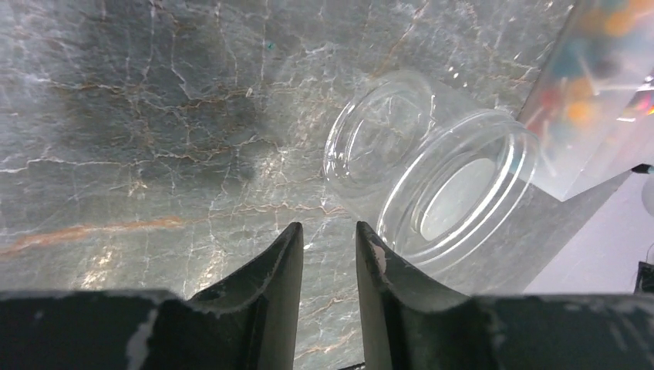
### Which object has the greater depth, point column 623, row 55 or point column 252, row 230?
point column 623, row 55

### what depth is point column 2, row 252 at
Give it in m.
0.112

### How much distance lies between point column 252, row 230 and point column 623, row 55, point to point, in m?
0.240

### Less than 0.4 meters between the lens and point column 239, row 173? Reply YES or NO.
YES.

